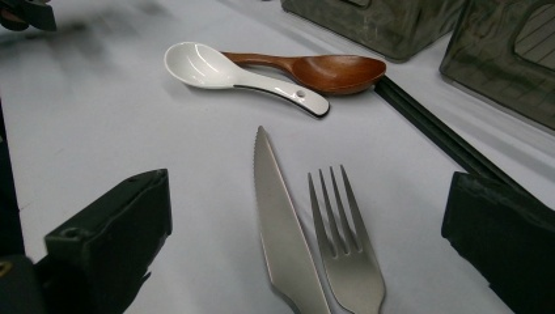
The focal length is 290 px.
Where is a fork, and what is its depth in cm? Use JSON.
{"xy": [354, 272], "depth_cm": 12.5}
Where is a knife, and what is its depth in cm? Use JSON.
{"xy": [292, 270], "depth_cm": 12.7}
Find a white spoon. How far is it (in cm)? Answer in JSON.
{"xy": [196, 64], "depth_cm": 22.3}
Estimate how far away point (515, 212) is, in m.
0.063
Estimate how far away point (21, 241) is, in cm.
15.8
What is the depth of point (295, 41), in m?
0.250
